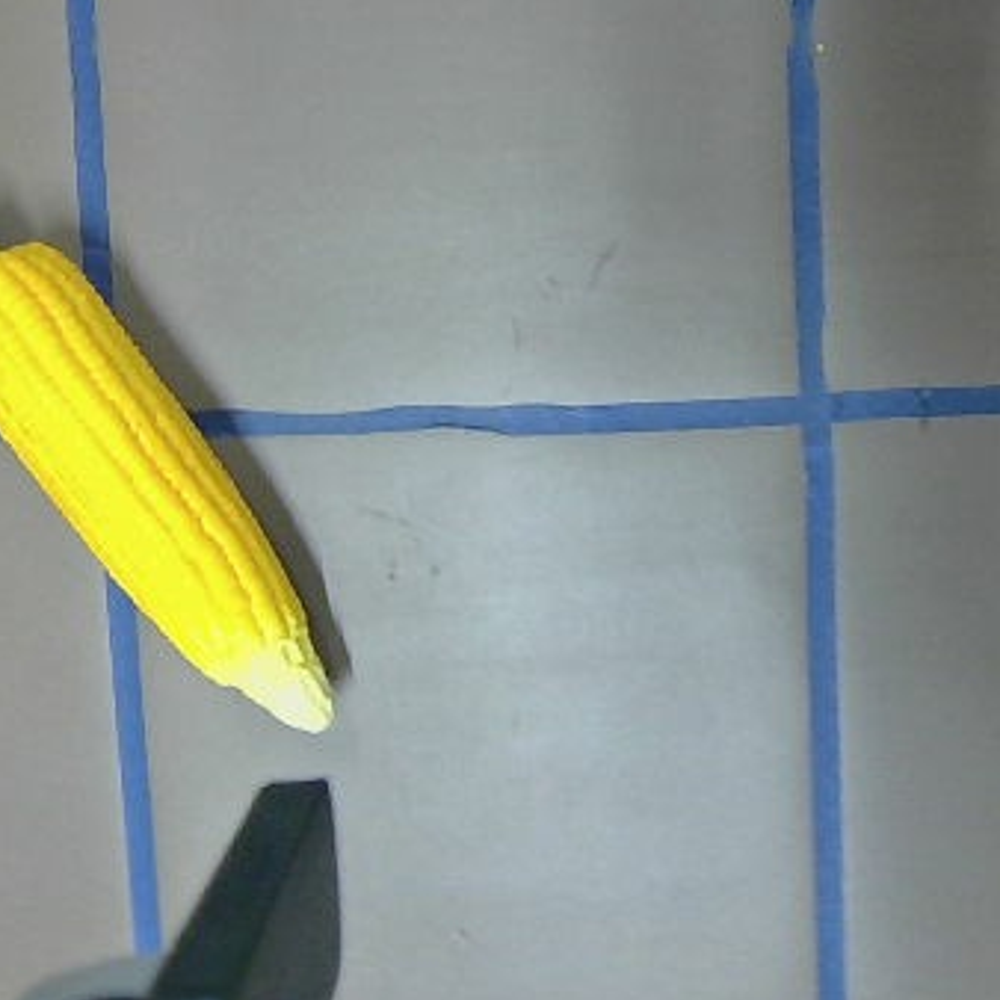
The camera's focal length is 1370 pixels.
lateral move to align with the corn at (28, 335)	left: 8 in
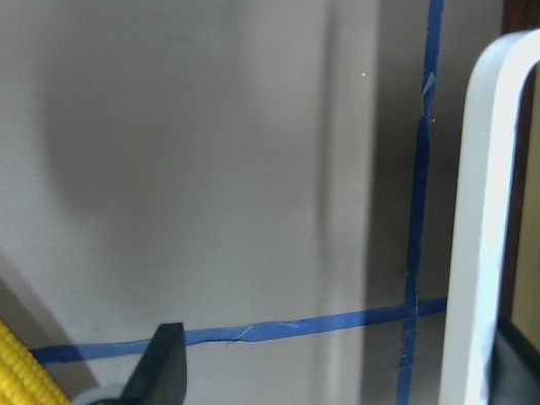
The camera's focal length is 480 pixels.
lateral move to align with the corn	left: 5 in
